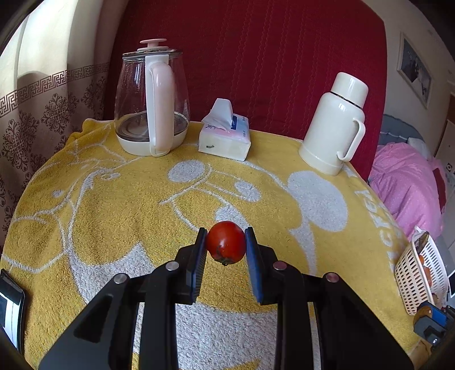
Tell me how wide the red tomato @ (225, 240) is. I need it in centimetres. roughly 2.8 centimetres
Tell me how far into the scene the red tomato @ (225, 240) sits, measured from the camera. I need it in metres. roughly 0.106 metres
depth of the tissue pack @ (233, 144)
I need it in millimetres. roughly 309 millimetres
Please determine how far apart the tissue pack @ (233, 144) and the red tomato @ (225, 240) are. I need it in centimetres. roughly 23.2 centimetres
